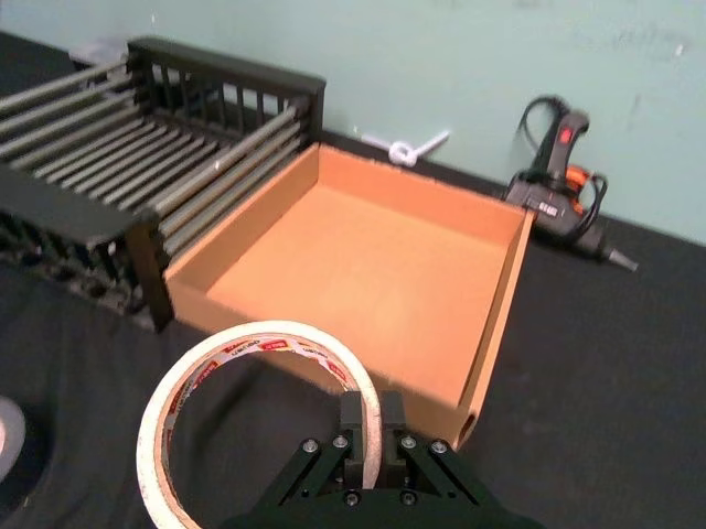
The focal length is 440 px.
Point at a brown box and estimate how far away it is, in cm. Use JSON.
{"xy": [398, 261], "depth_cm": 34.9}
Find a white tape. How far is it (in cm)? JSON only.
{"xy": [273, 336], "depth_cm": 18.9}
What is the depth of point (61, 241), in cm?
29.0
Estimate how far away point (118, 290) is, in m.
0.283
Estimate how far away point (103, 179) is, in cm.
38.3
